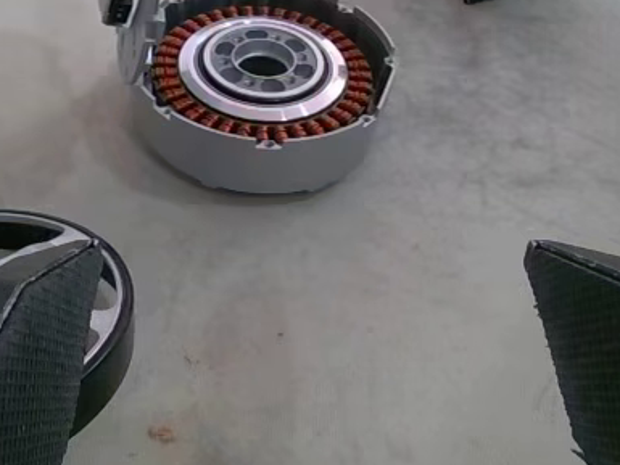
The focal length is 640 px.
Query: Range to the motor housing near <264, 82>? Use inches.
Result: 8
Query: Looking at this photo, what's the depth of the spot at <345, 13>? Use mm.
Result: 237
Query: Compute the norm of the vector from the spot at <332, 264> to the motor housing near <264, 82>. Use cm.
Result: 7
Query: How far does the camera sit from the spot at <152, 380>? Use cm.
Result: 16
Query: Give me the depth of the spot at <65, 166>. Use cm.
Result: 20
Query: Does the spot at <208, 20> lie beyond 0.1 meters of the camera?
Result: yes
